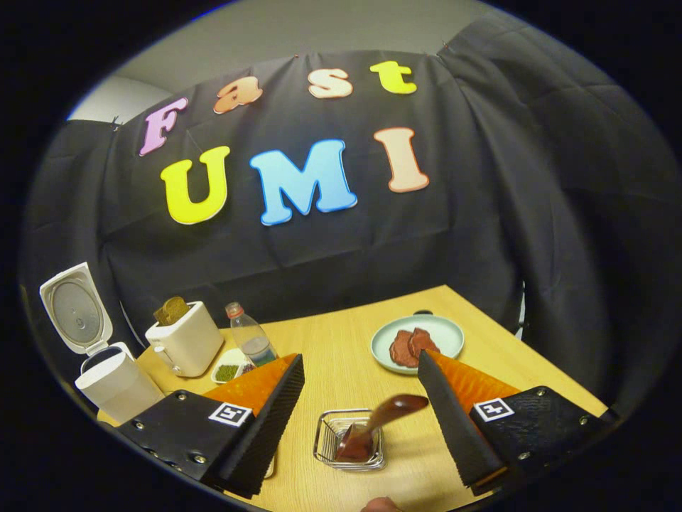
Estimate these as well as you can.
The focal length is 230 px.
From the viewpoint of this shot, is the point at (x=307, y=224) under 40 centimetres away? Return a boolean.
false
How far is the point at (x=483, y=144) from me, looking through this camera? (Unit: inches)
That's 25.9 inches.
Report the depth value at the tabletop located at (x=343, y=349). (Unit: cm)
Around 48.7 centimetres.
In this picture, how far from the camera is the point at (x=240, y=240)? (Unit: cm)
Roughly 75.6 centimetres.
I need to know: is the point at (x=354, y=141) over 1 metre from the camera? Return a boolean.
false
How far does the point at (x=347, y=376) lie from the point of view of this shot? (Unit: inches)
Estimated at 15.5 inches.
